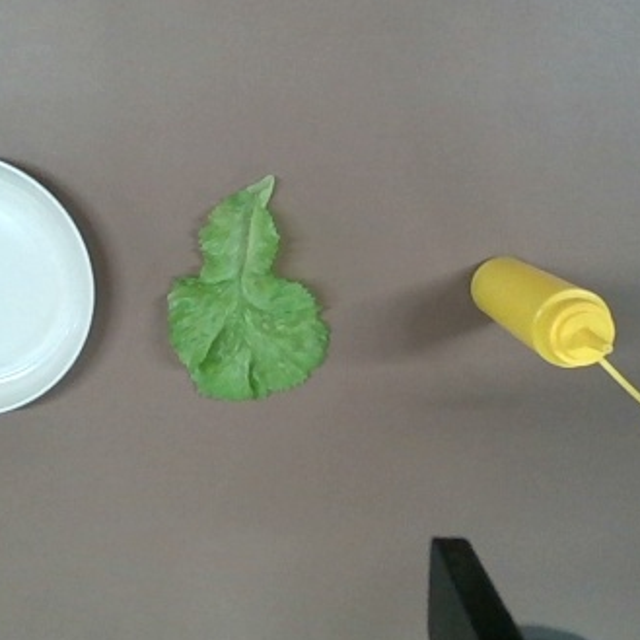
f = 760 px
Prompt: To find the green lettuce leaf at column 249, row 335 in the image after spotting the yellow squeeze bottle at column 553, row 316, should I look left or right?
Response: Left.

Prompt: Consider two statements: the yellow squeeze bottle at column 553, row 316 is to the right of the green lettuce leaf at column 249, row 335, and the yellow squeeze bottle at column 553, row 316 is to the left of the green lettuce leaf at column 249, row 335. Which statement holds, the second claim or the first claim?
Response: The first claim.

